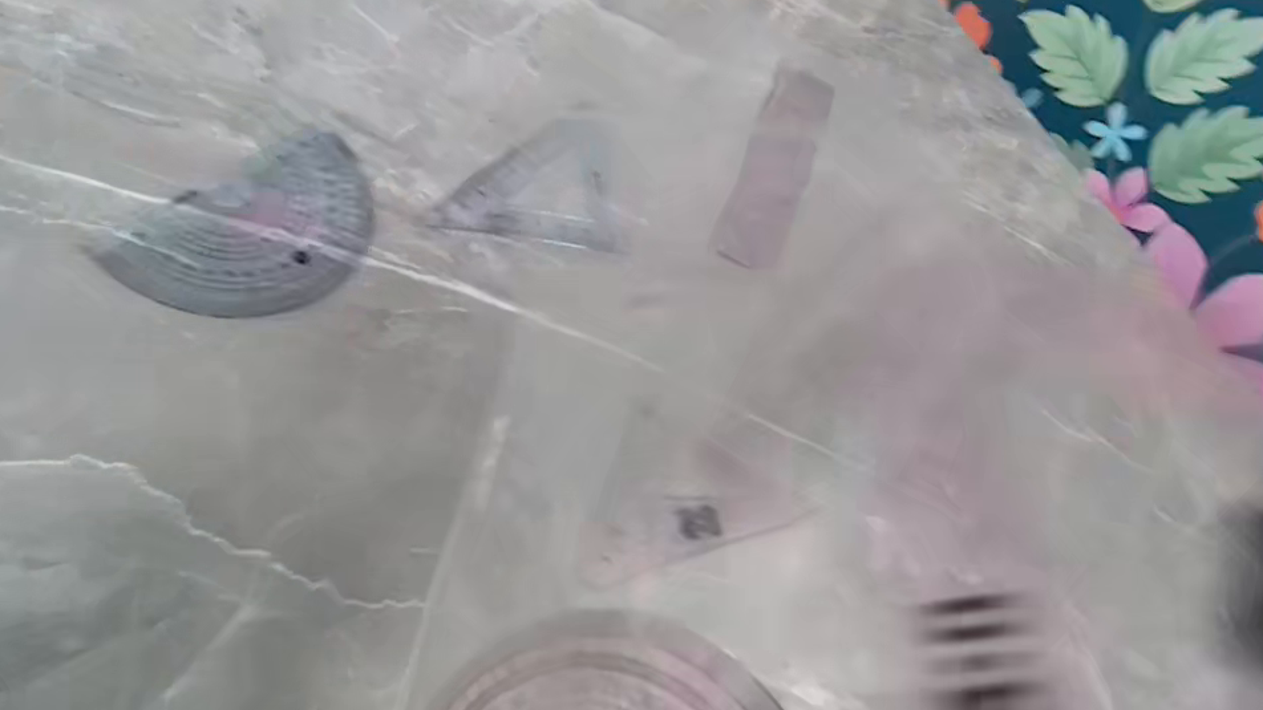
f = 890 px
[INFO] object length the grey protractor seen at [245, 247]: 8.5 cm
[INFO] the grey protractor seen at [245, 247] measured width: 4.9 cm
[INFO] the grey protractor seen at [245, 247] depth from viewpoint: 29.4 cm
